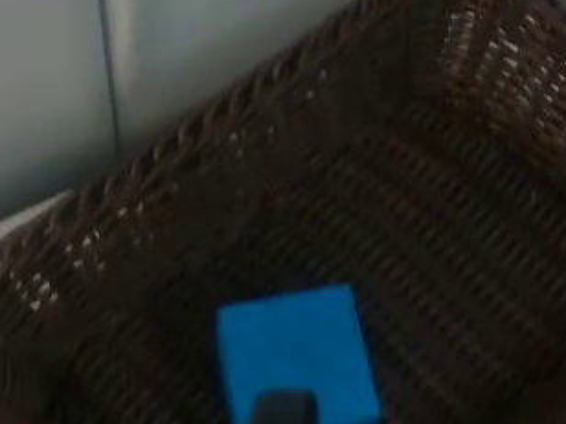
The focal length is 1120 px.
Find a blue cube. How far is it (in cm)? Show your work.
Pixel: (283, 342)
Endpoints: (224, 386), (369, 359)
Apparent size = √((369 − 224)² + (386 − 359)²) = 147 px
Real size ≈ 5.1 cm
Distance = focal length × real size ÷ apparent size = 1120 × 5.1 ÷ 147 = 38.9 cm
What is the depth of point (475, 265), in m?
0.469
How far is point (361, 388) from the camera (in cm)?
38.7
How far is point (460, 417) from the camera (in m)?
0.441
